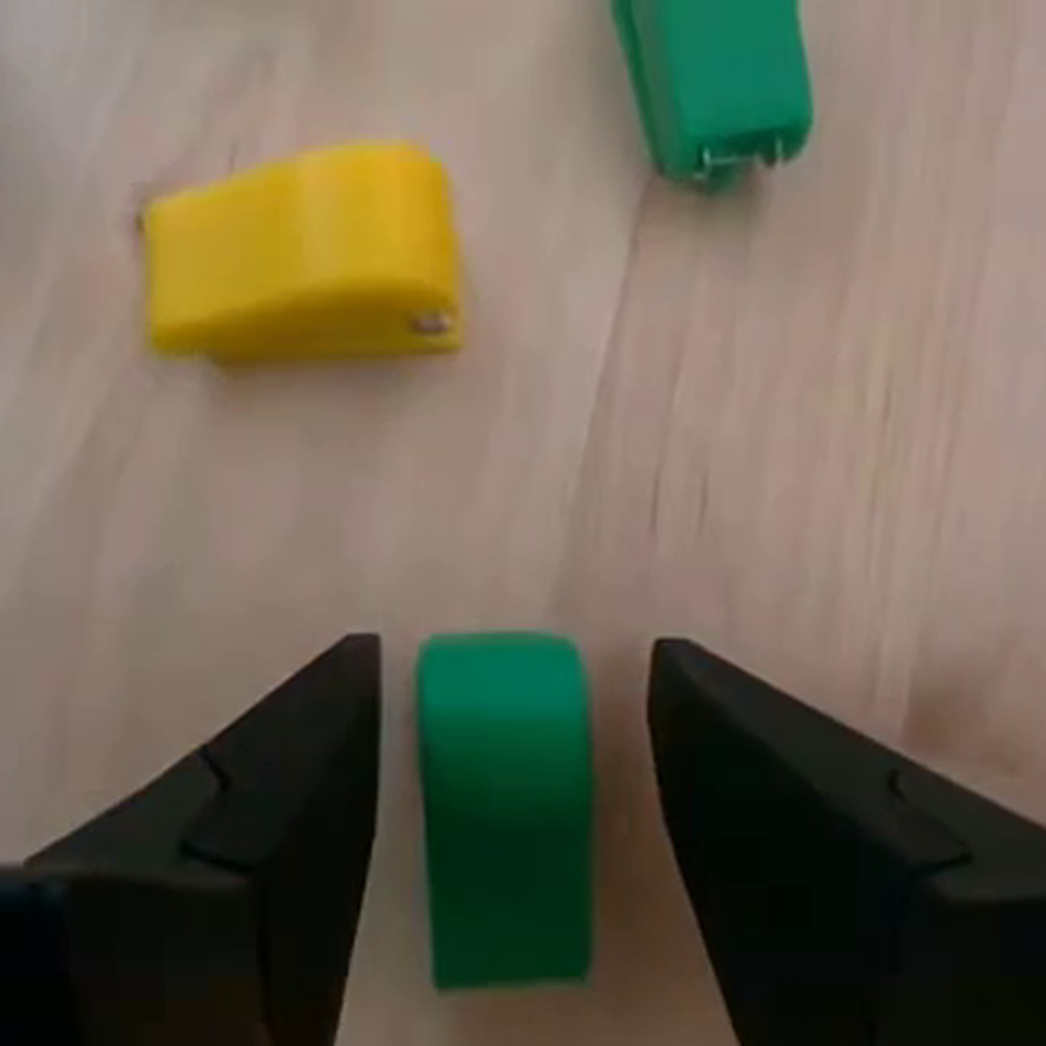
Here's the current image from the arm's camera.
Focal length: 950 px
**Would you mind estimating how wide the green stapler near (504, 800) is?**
0.7 in

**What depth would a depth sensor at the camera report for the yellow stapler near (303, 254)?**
4.1 in

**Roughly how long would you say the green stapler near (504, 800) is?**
1.4 in

